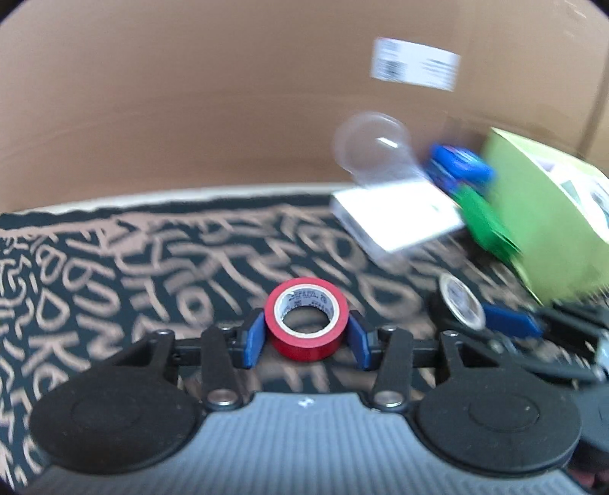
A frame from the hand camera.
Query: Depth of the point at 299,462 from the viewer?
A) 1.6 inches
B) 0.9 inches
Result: A
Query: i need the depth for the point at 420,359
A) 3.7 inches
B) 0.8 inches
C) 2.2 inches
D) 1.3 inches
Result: A
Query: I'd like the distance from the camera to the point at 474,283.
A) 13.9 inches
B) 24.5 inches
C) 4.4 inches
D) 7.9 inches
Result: D
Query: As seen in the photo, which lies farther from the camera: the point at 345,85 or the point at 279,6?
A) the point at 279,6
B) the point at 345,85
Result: B
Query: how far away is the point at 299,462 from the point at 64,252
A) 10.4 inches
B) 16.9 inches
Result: A
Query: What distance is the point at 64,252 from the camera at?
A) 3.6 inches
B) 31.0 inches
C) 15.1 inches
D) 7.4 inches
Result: D
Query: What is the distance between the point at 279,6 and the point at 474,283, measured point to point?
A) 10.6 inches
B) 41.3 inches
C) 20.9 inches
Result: A
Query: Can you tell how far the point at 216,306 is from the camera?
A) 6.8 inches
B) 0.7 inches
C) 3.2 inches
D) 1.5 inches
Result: A
